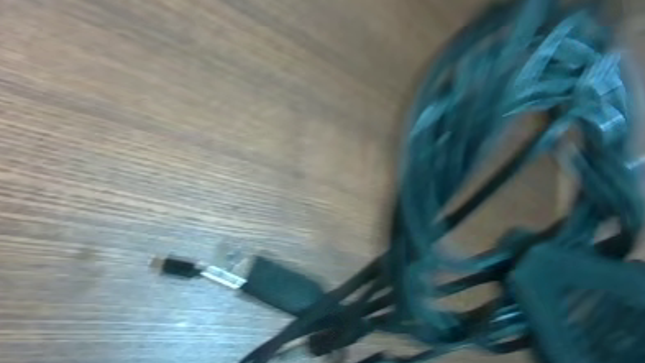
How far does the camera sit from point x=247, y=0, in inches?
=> 14.7 in
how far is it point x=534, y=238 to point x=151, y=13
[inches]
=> 10.0 in
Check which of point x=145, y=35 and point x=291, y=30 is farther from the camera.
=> Point x=291, y=30
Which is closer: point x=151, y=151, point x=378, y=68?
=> Point x=151, y=151
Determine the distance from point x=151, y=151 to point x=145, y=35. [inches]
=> 2.7 in
